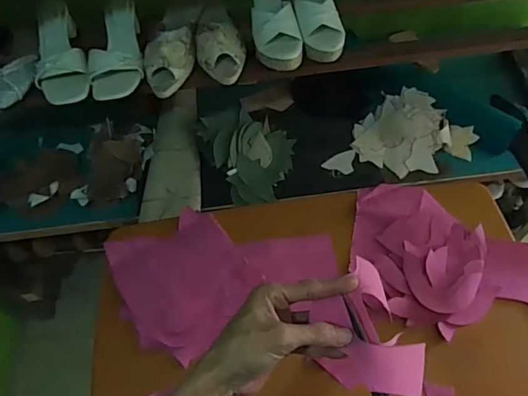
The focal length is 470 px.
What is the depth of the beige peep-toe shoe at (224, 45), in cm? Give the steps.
Edge pixels: (222, 5), (222, 85)
Real size across the line of sight ≈ 14.9 cm
Size in the image = 85 − 5 = 80 px
Distance = focal length × real size ÷ size in the image = 470 × 14.9 ÷ 80 = 87.5 cm
